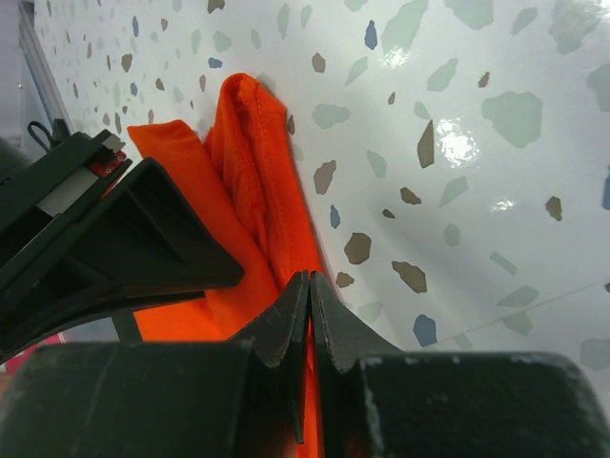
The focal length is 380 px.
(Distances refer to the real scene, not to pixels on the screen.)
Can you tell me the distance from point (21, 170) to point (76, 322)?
64 millimetres

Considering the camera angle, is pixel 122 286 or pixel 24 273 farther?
pixel 122 286

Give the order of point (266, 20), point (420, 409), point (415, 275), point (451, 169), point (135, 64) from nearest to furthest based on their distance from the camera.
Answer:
point (420, 409), point (451, 169), point (415, 275), point (266, 20), point (135, 64)

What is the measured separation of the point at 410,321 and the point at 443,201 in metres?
0.059

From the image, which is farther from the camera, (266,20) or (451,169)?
(266,20)

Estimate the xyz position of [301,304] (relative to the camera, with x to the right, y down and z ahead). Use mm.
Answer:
(-3, 20, 106)

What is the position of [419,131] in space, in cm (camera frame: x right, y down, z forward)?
(4.4, -4.2, 15.2)

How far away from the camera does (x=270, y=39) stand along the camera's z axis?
0.202m

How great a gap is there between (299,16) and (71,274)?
0.511 feet

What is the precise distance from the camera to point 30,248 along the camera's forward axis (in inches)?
4.86

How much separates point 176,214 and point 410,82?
12.6cm

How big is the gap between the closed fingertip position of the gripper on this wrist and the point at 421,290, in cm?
5.3

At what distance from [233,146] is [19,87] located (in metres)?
0.670

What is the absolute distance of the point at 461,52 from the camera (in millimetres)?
135

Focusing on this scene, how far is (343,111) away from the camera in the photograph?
0.177m

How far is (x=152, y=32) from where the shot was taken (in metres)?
0.292

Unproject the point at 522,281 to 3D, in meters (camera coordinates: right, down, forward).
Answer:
(0.077, 0.017, 0.136)

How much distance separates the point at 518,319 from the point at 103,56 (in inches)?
16.79

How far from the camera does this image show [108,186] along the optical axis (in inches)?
6.18

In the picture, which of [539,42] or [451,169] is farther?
[451,169]

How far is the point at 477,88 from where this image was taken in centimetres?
13.4

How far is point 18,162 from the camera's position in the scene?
13.9 cm

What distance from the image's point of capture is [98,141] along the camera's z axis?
6.05 inches

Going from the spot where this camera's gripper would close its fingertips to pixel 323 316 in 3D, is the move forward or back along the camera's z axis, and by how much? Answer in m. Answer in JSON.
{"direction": "back", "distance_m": 0.053}

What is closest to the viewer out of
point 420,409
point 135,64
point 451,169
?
point 420,409

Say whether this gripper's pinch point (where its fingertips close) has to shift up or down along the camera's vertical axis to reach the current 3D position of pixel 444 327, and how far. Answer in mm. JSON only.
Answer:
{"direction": "down", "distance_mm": 22}

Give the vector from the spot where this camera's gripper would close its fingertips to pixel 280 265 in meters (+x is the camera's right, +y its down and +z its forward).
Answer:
(-0.017, 0.000, 0.067)
